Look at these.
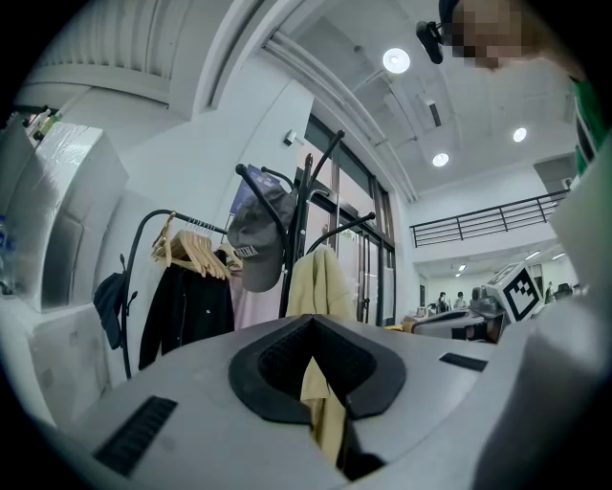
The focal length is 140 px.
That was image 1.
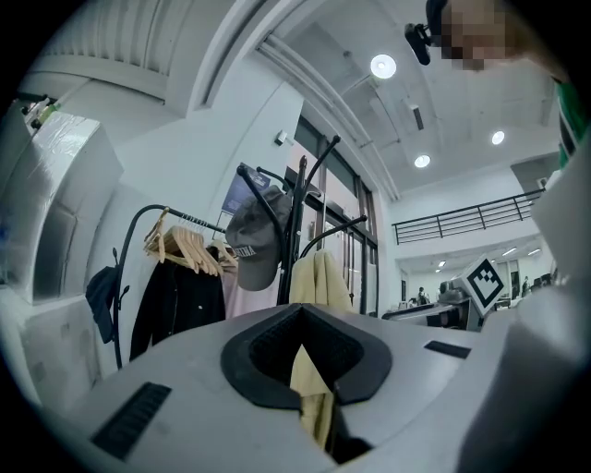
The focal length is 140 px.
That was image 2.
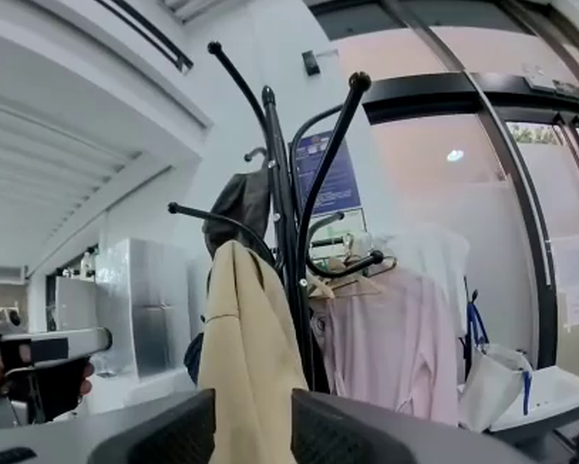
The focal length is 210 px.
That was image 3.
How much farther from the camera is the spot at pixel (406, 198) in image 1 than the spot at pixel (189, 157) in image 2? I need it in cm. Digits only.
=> 378
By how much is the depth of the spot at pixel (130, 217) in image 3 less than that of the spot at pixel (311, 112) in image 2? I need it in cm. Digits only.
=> 73
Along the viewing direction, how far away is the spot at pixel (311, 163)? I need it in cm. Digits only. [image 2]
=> 233
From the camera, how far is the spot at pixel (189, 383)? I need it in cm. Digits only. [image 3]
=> 83
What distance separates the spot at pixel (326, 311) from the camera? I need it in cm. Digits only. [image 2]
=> 9
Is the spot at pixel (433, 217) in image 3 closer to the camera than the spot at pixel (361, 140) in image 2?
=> yes
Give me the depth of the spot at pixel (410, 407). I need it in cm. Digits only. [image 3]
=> 51
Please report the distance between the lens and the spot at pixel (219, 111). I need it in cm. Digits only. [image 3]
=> 149
